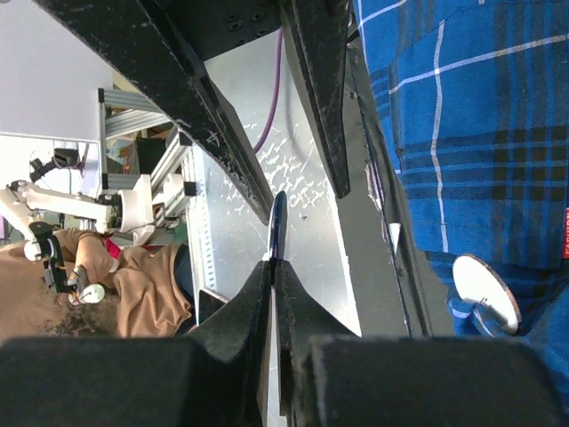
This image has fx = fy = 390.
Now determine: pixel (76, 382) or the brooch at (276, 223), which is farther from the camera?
brooch at (276, 223)
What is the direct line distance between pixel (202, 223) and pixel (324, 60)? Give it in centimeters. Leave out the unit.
63
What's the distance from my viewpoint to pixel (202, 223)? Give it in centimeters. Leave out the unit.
73
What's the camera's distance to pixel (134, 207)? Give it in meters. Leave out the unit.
0.97
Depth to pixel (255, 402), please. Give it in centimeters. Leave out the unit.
6
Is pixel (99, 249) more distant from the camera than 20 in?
Yes
